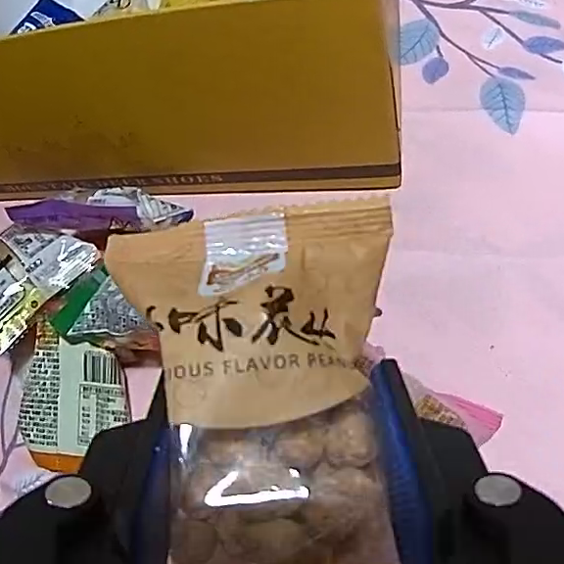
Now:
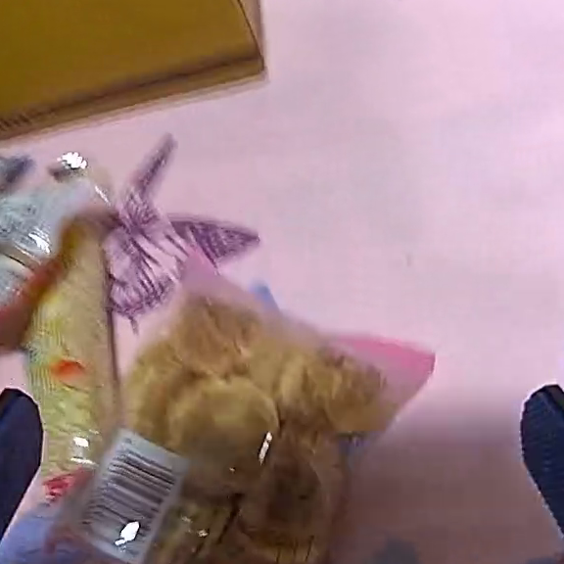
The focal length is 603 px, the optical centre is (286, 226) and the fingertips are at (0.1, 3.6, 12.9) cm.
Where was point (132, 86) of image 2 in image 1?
[295, 173]
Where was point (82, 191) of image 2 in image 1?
[256, 251]
